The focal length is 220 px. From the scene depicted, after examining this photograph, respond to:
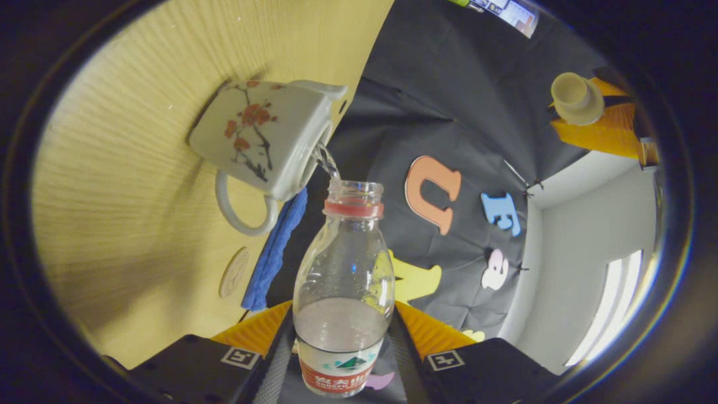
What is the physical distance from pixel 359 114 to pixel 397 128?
0.618 feet

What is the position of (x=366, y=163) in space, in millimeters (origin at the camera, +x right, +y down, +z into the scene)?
(31, -172, 832)

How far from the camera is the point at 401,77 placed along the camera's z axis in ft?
2.776

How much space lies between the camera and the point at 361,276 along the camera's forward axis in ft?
0.332

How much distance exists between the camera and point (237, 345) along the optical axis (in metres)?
0.065

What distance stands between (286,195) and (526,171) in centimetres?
160.9

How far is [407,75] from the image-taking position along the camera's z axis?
0.822 metres

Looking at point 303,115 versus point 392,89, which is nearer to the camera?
point 303,115

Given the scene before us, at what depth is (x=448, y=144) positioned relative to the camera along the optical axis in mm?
980

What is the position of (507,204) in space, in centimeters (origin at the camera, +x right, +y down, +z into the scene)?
(92.9, 1.0, 109.5)

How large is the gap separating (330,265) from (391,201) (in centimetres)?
73.6

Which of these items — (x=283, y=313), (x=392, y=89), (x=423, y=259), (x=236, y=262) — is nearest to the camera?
(x=283, y=313)

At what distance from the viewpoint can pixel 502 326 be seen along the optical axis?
2.763ft

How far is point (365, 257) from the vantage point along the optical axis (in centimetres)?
10.6

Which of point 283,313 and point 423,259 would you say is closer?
point 283,313

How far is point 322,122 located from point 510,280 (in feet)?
4.586

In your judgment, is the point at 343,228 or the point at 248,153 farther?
the point at 343,228

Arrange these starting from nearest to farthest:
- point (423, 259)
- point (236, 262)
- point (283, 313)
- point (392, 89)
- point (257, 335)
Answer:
point (257, 335)
point (283, 313)
point (236, 262)
point (423, 259)
point (392, 89)

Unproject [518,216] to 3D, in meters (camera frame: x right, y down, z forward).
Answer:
(1.077, 0.093, 1.124)

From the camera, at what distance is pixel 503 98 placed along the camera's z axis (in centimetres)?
69.1

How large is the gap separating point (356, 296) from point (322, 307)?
0.062 feet

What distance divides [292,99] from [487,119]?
45.47 inches

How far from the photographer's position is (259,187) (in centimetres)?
8.7
